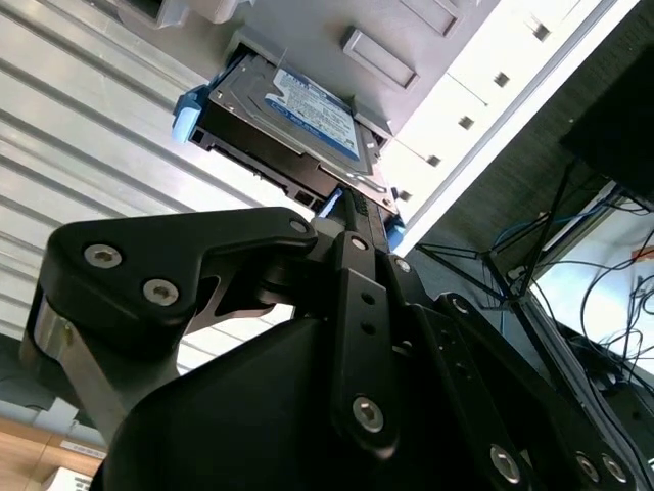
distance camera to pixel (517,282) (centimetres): 138.8
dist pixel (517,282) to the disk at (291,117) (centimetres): 137.9
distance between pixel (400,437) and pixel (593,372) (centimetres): 177.6
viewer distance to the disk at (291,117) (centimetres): 20.5
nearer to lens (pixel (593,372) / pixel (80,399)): pixel (80,399)
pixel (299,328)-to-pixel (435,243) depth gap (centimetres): 129.0
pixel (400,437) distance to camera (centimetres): 6.6
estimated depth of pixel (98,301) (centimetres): 6.9
